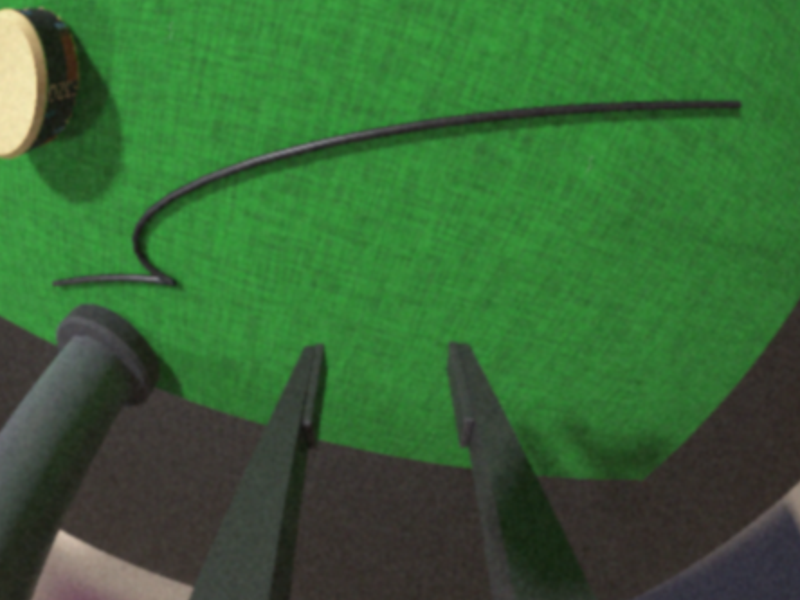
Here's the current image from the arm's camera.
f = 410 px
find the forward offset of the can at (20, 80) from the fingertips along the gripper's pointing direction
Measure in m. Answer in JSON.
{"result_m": 0.083}
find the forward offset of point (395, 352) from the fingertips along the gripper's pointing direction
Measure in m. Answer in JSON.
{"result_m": 0.115}
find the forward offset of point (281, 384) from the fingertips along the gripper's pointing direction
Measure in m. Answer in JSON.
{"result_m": 0.118}
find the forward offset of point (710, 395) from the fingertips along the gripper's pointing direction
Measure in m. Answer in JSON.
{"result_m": 0.107}
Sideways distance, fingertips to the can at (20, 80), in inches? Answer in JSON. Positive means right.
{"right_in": -7.3}
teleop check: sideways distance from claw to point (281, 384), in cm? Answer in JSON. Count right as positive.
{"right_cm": -7.2}
